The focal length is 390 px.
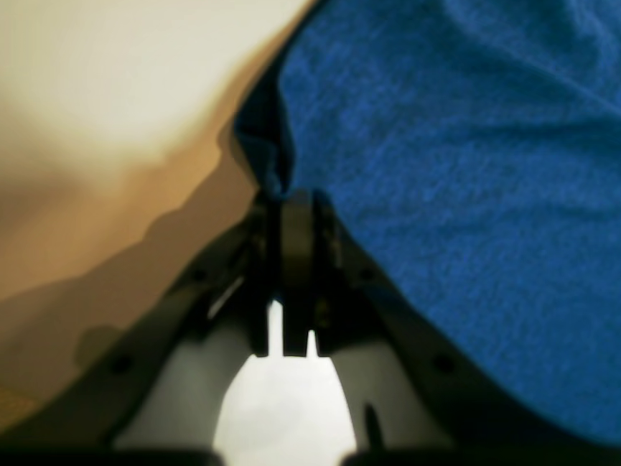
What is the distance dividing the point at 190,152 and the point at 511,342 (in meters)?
0.154

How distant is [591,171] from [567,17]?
71 mm

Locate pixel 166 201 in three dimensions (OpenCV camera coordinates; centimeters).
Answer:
(-4.6, -1.0, 12.2)

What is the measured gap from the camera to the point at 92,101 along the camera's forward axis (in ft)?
0.368

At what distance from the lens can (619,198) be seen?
201mm

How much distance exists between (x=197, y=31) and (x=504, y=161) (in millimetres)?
130

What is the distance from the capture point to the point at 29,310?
4.25 inches

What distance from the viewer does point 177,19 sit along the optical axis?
4.78 inches

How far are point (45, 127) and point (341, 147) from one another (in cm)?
9.3

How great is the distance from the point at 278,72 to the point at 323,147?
30 millimetres

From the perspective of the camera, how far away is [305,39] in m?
0.139

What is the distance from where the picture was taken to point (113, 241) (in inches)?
4.56

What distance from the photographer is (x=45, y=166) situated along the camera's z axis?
0.355 ft

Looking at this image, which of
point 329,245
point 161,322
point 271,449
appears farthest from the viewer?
point 271,449

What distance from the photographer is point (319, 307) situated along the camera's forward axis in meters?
0.101

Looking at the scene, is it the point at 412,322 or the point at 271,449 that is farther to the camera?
the point at 271,449

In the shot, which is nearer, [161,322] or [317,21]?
[161,322]

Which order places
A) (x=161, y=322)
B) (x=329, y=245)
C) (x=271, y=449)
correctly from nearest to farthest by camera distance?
1. (x=161, y=322)
2. (x=329, y=245)
3. (x=271, y=449)

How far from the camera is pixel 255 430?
0.447ft

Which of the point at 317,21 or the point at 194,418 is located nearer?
the point at 194,418

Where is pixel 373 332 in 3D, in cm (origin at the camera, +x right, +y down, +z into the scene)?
(1.2, 1.9, 7.5)

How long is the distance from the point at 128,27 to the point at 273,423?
14.0cm

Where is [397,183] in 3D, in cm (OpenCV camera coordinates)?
(3.2, -1.9, 14.9)
